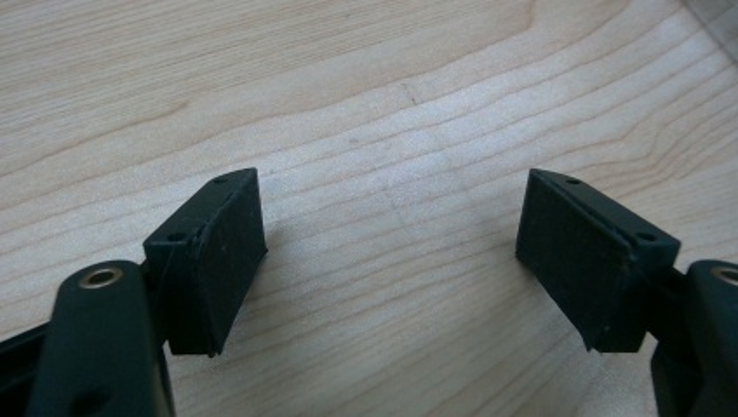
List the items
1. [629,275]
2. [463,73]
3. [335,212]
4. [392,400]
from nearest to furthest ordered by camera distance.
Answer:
[629,275] → [392,400] → [335,212] → [463,73]

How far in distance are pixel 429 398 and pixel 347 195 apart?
58 mm

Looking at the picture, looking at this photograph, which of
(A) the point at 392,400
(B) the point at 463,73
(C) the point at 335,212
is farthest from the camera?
(B) the point at 463,73

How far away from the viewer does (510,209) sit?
0.11 meters

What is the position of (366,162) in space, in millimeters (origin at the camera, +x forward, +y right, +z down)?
(116, -1, -14)

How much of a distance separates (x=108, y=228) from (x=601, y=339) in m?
0.12

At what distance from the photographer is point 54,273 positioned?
0.10 m

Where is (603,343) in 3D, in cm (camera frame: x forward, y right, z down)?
(6.8, 4.2, 2.4)

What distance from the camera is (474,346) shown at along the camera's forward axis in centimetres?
9.4

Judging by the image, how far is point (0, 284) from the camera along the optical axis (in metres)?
0.10

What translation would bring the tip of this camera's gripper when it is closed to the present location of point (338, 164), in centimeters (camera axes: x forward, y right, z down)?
(0.8, -1.4, -0.9)

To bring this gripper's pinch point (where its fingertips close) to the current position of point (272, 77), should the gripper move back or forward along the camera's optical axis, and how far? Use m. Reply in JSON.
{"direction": "forward", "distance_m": 0.021}

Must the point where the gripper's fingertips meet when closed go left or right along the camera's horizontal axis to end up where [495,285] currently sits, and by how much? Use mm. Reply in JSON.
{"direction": "right", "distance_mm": 29}

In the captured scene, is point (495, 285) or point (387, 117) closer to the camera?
point (495, 285)

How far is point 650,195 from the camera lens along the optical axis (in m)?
0.11

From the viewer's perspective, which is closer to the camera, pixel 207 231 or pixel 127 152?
pixel 207 231

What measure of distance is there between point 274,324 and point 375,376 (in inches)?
1.11

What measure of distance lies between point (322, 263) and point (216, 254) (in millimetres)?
36

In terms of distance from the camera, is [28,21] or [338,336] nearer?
[338,336]

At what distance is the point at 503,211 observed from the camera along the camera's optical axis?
11.0 cm

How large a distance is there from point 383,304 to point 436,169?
4.4cm

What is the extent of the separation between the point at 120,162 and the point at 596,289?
129 millimetres

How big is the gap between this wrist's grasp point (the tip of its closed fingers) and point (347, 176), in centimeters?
1.4

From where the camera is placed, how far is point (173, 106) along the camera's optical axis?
0.404 feet

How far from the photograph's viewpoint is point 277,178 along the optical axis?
0.371 ft

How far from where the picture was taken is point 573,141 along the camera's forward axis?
0.12 metres

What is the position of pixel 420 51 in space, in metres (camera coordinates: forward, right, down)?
(0.134, 0.018, -0.056)
